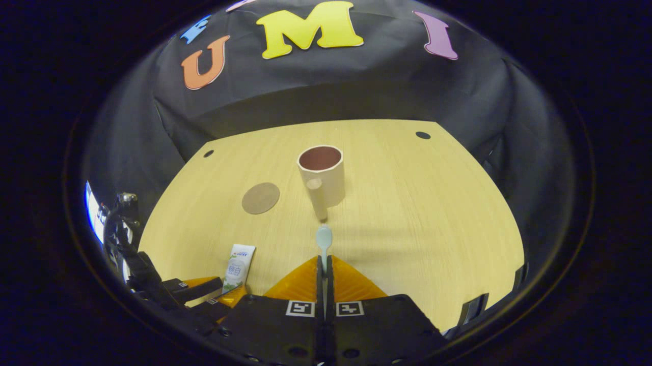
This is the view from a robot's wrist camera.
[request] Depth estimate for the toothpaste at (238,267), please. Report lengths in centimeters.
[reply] 21.0
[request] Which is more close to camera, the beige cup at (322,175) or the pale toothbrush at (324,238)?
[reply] pale toothbrush
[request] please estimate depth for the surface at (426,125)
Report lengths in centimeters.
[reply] 52.2
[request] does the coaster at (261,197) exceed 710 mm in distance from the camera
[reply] no
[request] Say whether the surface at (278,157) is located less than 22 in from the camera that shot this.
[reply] yes
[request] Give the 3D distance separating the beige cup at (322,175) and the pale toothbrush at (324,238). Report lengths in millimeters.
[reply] 119
